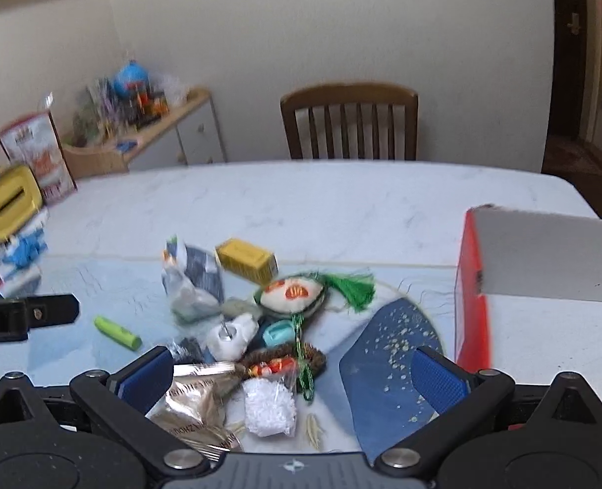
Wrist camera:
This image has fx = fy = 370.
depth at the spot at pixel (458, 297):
35 cm
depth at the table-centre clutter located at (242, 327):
36 cm
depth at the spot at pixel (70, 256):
57 cm
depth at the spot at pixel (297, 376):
31 cm
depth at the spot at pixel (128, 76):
116 cm
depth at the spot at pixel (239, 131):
138 cm
